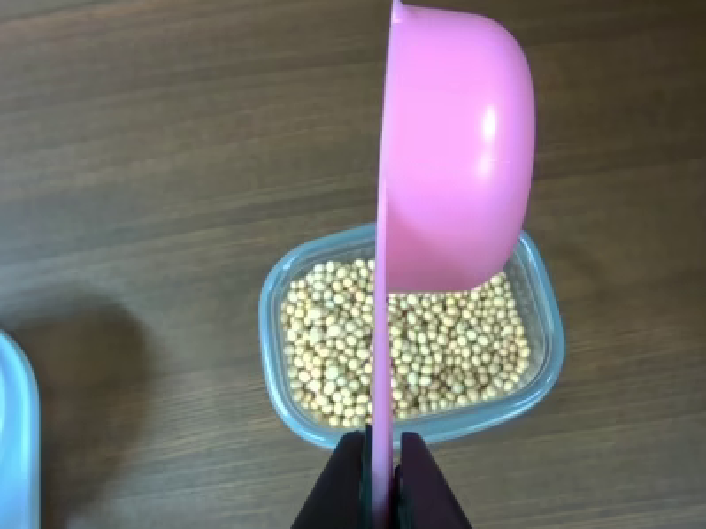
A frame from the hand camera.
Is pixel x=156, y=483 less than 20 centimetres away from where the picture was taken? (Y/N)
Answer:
N
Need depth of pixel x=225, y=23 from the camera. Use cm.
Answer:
approx. 47.8 centimetres
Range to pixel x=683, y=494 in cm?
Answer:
approx. 33.2 centimetres
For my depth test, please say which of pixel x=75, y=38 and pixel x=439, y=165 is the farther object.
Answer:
pixel x=75, y=38
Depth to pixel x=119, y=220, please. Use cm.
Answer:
approx. 42.8 centimetres
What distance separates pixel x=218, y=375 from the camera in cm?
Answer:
approx. 38.3 centimetres
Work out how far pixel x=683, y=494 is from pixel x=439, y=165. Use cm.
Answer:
approx. 32.8 centimetres
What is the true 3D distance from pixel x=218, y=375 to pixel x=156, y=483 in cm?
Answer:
approx. 7.4 centimetres
